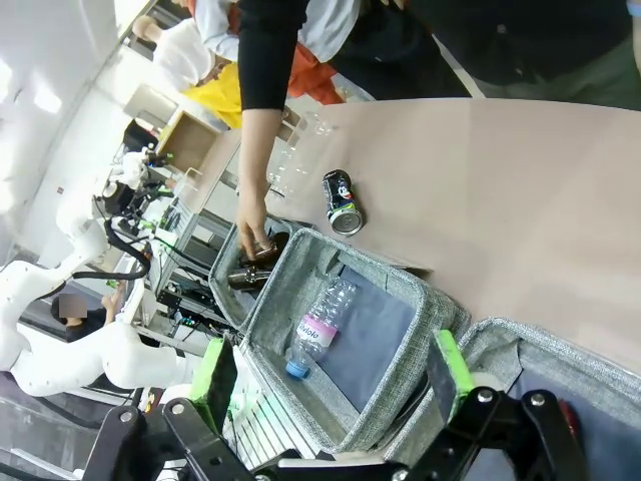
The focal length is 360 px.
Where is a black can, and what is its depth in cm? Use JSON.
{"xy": [344, 200], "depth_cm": 63.7}
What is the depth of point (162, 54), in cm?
186.8
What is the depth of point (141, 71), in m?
4.151
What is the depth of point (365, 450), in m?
0.383
